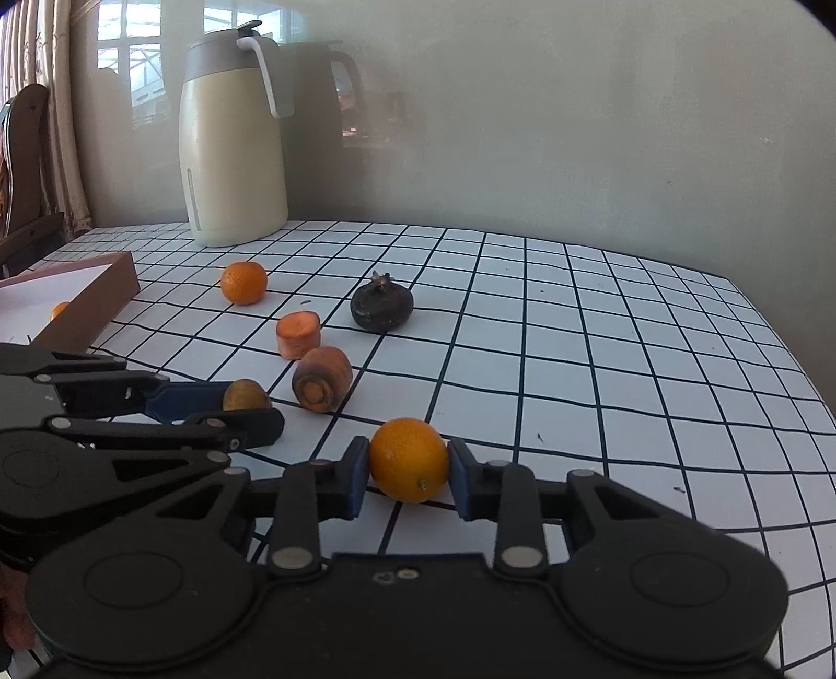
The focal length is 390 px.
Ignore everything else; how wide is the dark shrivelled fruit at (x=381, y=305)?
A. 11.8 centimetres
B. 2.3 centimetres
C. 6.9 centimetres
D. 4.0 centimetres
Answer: D.
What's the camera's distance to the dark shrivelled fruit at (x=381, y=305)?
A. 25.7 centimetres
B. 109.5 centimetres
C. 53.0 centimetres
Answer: A.
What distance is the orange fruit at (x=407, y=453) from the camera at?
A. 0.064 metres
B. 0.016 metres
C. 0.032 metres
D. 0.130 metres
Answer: D.
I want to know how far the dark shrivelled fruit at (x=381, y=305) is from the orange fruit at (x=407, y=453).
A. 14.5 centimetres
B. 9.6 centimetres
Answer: A.
